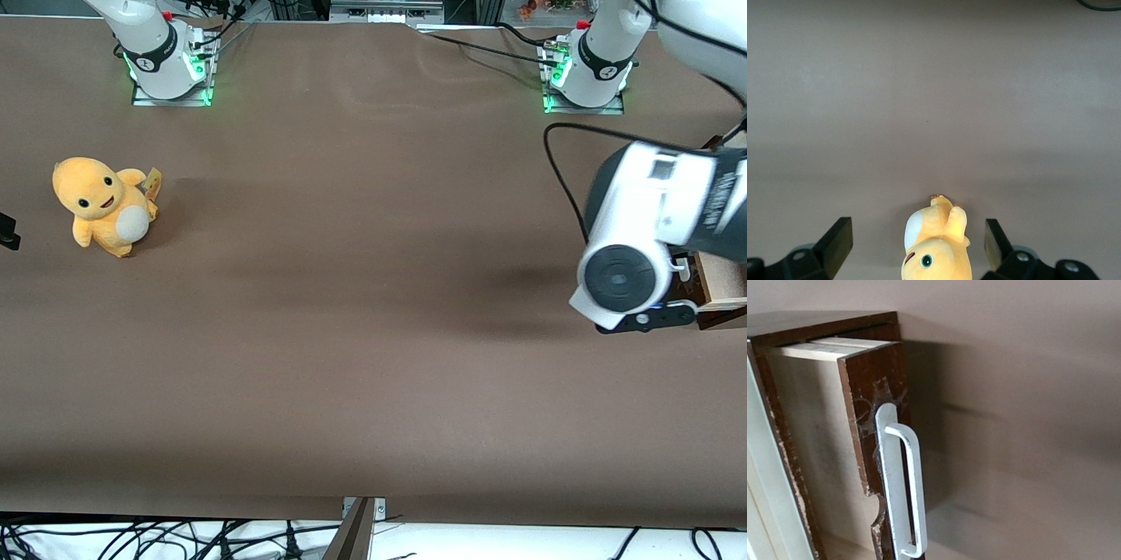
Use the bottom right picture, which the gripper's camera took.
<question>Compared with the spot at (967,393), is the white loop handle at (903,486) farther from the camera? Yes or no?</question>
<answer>No</answer>
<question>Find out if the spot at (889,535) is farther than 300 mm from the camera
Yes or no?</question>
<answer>Yes</answer>
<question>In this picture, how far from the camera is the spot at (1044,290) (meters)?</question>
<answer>0.372</answer>
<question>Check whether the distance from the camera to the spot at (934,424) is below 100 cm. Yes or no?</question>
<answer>Yes</answer>
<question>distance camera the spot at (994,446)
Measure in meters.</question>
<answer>0.485</answer>
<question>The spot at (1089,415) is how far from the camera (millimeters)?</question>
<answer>390</answer>
